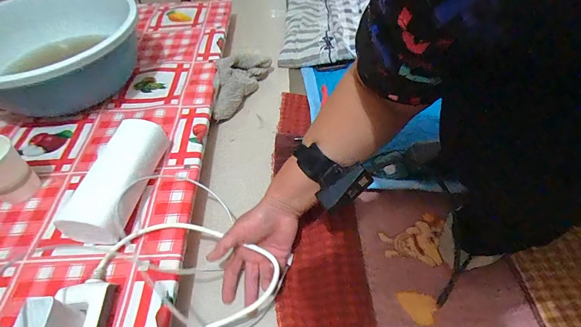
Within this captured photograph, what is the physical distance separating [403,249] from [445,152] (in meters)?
0.171

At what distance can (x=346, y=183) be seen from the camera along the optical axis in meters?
0.388

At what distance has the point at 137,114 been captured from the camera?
0.596 m

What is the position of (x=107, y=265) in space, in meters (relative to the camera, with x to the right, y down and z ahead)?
(-0.230, 0.128, 0.399)

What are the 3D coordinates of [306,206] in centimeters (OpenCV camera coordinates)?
(2.2, 5.9, 43.1)

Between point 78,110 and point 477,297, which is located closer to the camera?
point 477,297

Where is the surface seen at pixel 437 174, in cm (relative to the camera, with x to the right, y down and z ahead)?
(24.0, 1.7, 51.7)

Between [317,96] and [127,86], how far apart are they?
0.393 metres

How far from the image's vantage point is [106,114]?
599 mm

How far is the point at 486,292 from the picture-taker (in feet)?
1.432

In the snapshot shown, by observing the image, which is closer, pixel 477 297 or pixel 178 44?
pixel 477 297

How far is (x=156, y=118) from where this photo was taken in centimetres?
58.5

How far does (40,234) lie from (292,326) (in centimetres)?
36.1

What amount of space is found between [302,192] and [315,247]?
0.103 metres

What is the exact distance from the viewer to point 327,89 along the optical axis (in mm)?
708

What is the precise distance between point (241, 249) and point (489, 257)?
0.357 m

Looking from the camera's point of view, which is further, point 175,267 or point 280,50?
point 280,50

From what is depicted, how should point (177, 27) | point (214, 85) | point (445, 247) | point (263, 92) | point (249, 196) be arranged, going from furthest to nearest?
point (177, 27)
point (263, 92)
point (214, 85)
point (249, 196)
point (445, 247)

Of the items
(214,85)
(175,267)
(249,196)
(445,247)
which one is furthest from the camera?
(214,85)

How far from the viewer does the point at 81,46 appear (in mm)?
660

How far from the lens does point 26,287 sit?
0.392 m

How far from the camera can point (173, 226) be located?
0.439 m

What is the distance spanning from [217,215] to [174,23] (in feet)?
1.863
